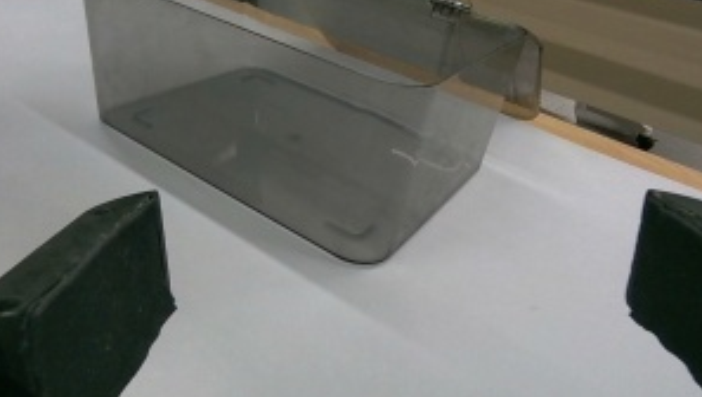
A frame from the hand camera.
The segment joining the box at <289, 133> and pixel <462, 393> has a length of 136 millimetres.
Pixel <145, 301> and pixel <48, 296> are 24 millimetres apart.
The z-distance from the camera to the box at <289, 133> is 244 millimetres.
The depth at pixel <145, 301> is 84 millimetres.
Pixel <317, 150> and pixel <445, 317> sit about 97 millimetres from each other.
